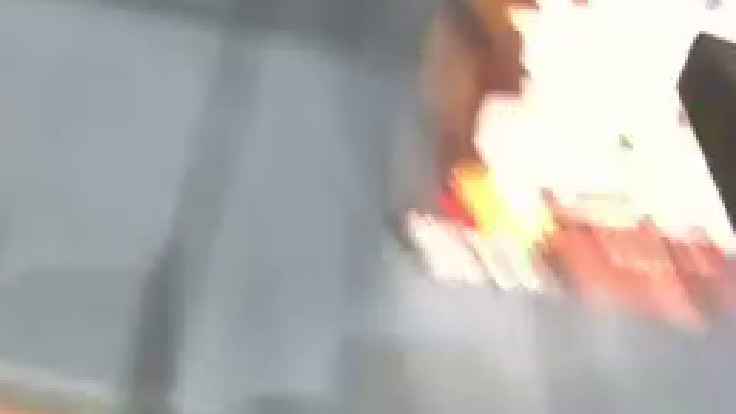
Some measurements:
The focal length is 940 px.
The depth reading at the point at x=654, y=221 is 10in.
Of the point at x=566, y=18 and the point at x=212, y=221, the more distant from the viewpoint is the point at x=212, y=221.
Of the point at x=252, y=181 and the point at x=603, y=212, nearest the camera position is the point at x=603, y=212.
